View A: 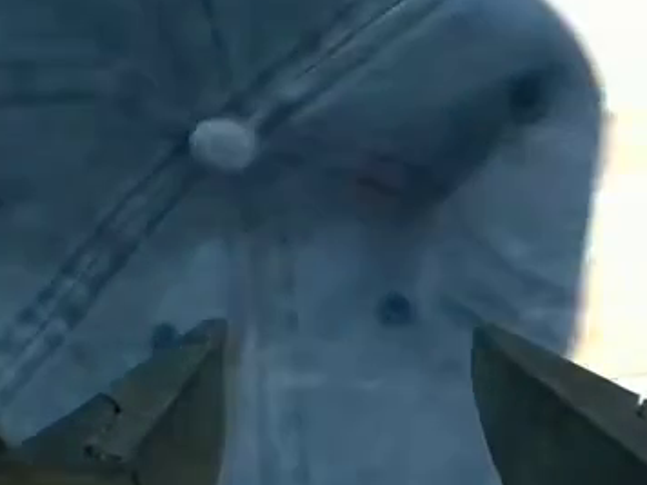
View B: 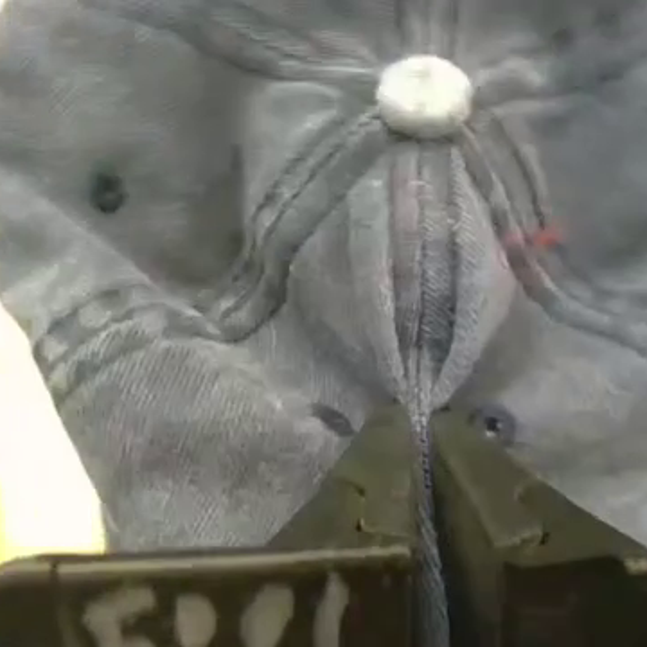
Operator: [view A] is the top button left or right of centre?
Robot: Left
